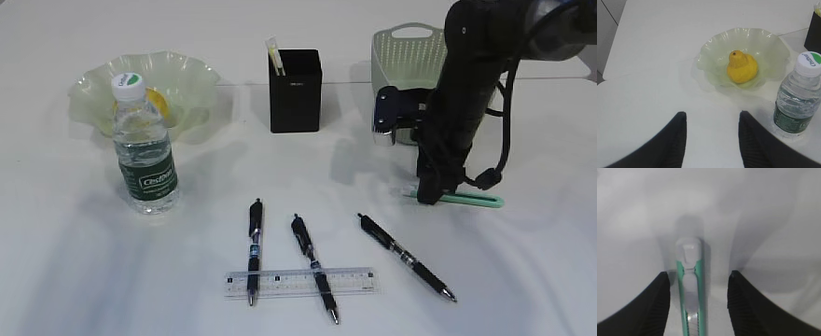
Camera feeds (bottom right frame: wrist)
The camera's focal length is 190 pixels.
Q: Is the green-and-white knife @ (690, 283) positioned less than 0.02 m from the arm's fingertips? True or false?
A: True.
